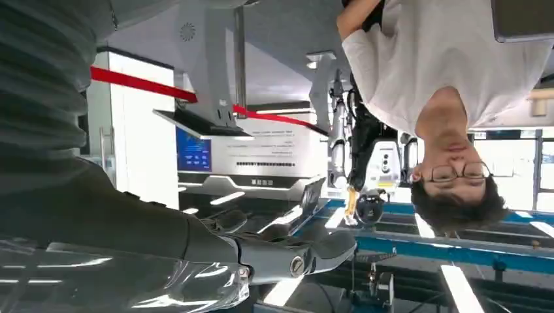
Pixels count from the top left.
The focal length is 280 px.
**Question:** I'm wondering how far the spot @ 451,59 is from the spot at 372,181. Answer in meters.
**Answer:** 1.2 meters.

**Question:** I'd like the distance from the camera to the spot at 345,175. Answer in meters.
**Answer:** 2.0 meters.

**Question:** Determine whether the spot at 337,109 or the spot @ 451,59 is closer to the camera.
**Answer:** The spot @ 451,59.

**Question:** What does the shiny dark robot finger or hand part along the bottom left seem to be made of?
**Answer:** It seems to be made of hard, glossy plastic or metal.

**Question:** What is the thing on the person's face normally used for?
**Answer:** Glasses are normally used to help someone see more clearly.

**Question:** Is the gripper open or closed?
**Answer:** It looks open.

